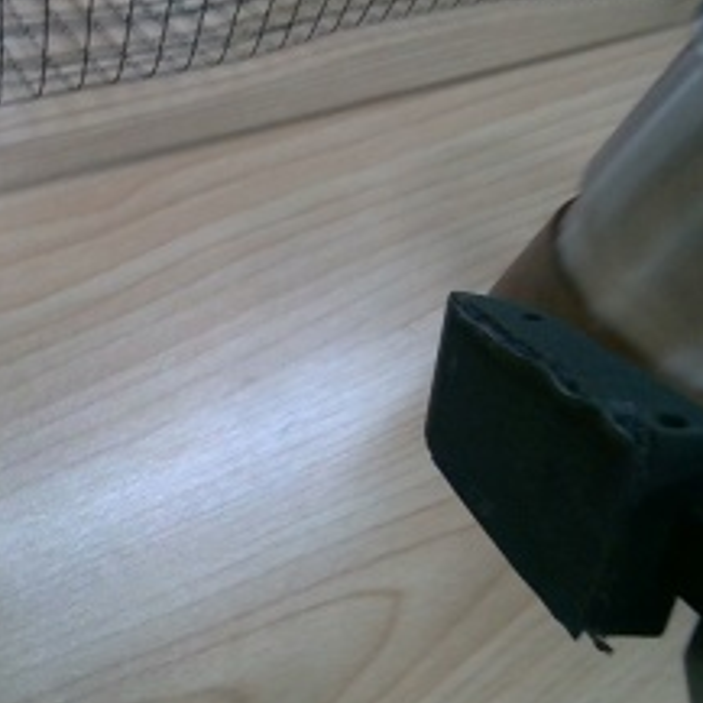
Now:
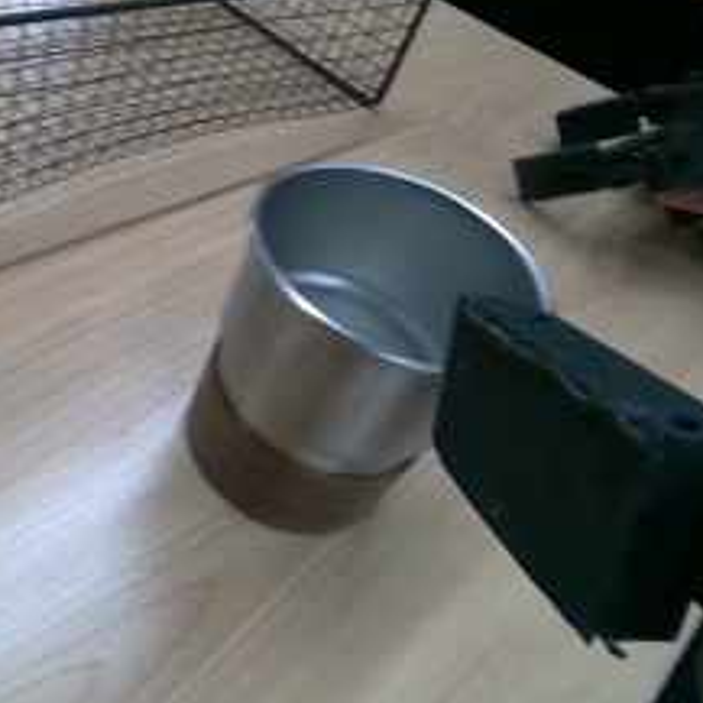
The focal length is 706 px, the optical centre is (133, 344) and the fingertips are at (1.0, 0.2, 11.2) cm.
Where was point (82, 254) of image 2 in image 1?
[341, 125]
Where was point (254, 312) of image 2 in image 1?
[684, 160]
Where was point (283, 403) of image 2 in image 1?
[683, 288]
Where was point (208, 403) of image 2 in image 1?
[538, 292]
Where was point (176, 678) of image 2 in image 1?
[495, 625]
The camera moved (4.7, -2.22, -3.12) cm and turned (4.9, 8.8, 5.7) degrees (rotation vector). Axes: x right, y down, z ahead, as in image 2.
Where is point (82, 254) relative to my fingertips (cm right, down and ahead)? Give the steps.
Match in image 1: (341, 125)
Lens distortion: small
With the camera's turn undone = (341, 125) rotated by (-4.9, -8.8, -5.7) degrees = (206, 182)
Disparity in x = 206 - 82 = 124 px
Pixels from centre = 206 - 133 = 73 px
Depth = (focal length * move right - pixels from centre * move ahead) / disparity = (706 * 4.7 - 73 * (-3.12)) / 124 = (3318.2 - (-227.76)) / 124 = 3545.96 / 124 = 28.6 cm
Right of the camera = (x - centre x) * depth / focal length = (82 - 133) * 28.6 / 706 = -2.1 cm
Down from the camera = (y - centre y) * depth / focal length = (254 - 344) * 28.6 / 706 = -3.6 cm
Offset = (right, down, depth) - fingertips = (-2.1, -3.6, 28.6) - (1.0, 0.2, 11.2) = (-3.1, -3.8, 17.4) cm
Would closing now pinch that exact spot? no
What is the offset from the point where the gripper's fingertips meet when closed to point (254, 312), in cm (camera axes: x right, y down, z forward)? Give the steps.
Match in image 1: (684, 160)
Lens distortion: small
With the camera's turn undone = (684, 160) rotated by (-4.9, -8.8, -5.7) degrees = (504, 195)
Disparity in x = 504 - 254 = 250 px
Pixels from centre = 504 - 133 = 371 px
Depth = (focal length * move right - pixels from centre * move ahead) / disparity = (706 * 4.7 - 371 * (-3.12)) / 250 = (3318.2 - (-1157.52)) / 250 = 4475.72 / 250 = 17.9 cm
Right of the camera = (x - centre x) * depth / focal length = (254 - 133) * 17.9 / 706 = 3.1 cm
Down from the camera = (y - centre y) * depth / focal length = (312 - 344) * 17.9 / 706 = -0.8 cm
Offset = (right, down, depth) - fingertips = (3.1, -0.8, 17.9) - (1.0, 0.2, 11.2) = (2.1, -1.0, 6.7) cm
Would closing now pinch that exact spot? no
